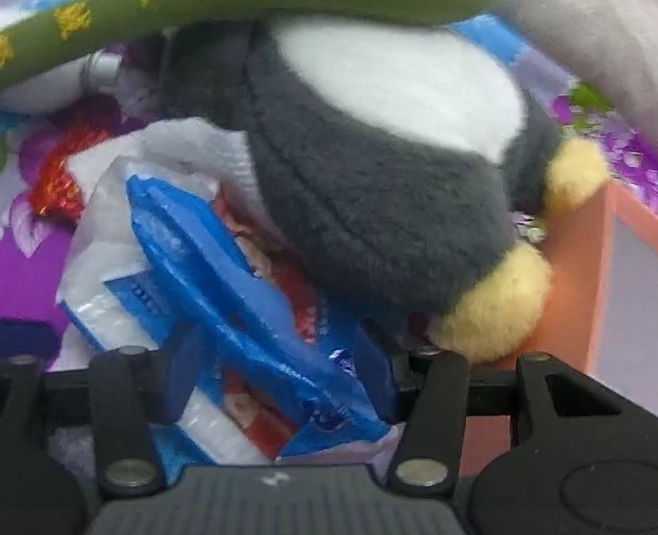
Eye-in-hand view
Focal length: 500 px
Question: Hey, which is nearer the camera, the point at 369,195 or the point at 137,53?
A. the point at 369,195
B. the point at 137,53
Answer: A.

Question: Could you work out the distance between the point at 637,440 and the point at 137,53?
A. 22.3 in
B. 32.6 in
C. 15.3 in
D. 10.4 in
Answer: D.

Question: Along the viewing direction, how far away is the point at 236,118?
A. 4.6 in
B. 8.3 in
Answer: B.

